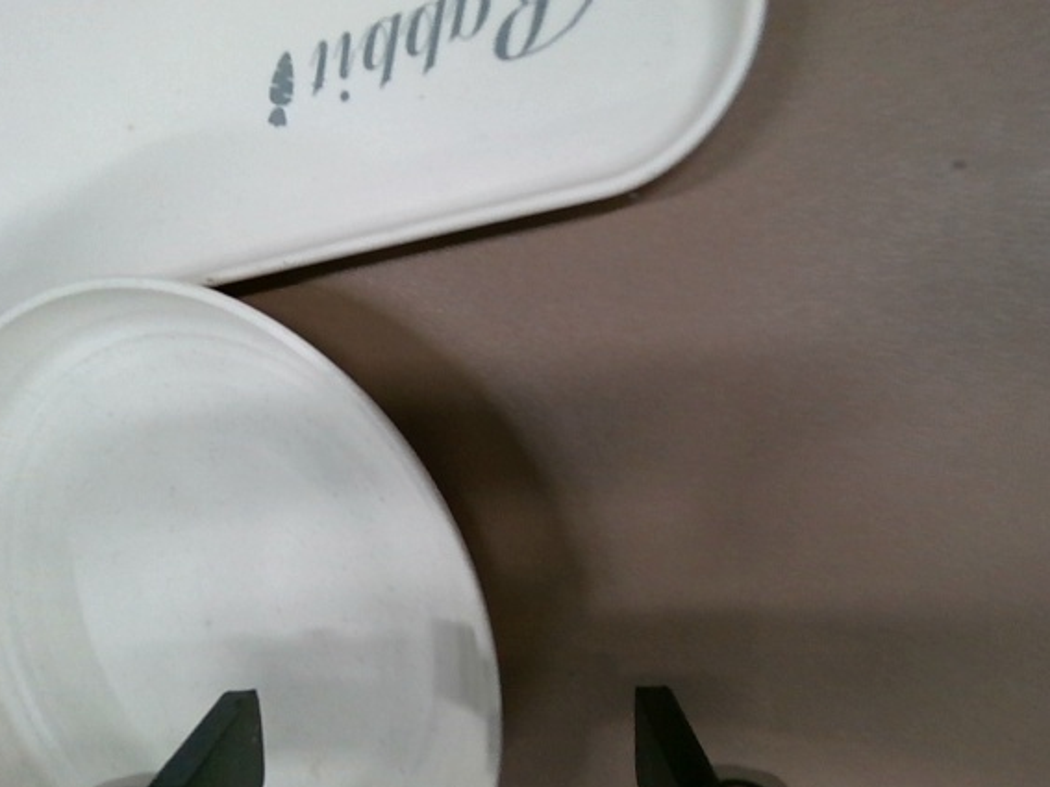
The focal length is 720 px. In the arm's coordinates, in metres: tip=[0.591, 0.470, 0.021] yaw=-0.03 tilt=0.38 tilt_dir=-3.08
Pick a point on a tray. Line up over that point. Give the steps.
Tray: at (269, 167)
Going straight down, the gripper lands at: (466, 688)
Error right in the picture ~ -0.050 m
Error up in the picture ~ 0.126 m
Picture right, in the arm's axes = (cos(yaw), sin(yaw)) = (cos(-0.03), sin(-0.03)) = (1.000, -0.030)
Picture up, in the arm's axes = (-sin(yaw), cos(yaw)) = (0.030, 1.000)
Move = error right * picture right + error up * picture up = -0.050 * (1.000, -0.030) + 0.126 * (0.030, 1.000) = (-0.046, 0.128) m
Goal = tip + move = (0.591, 0.470) + (-0.046, 0.128) = (0.545, 0.598) m
Distance to move = sqrt((-0.046)**2 + 0.128**2) = 0.136 m
Lined up already (within 0.02 m)? 0.136 >= 0.02, so no
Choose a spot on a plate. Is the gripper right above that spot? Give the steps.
Plate: at (176, 556)
Going straight down, the gripper lands at: (466, 688)
Error right in the picture ~ -0.096 m
Error up in the picture ~ 0.021 m
Picture right, in the arm's axes = (cos(yaw), sin(yaw)) = (cos(-0.03), sin(-0.03)) = (1.000, -0.030)
Picture up, in the arm's axes = (-sin(yaw), cos(yaw)) = (0.030, 1.000)
Move = error right * picture right + error up * picture up = -0.096 * (1.000, -0.030) + 0.021 * (0.030, 1.000) = (-0.095, 0.024) m
Goal = tip + move = (0.591, 0.470) + (-0.095, 0.024) = (0.496, 0.494) m
Distance to move = sqrt((-0.095)**2 + 0.024**2) = 0.098 m
Lined up (within 0.02 m)? 0.098 >= 0.02, so no
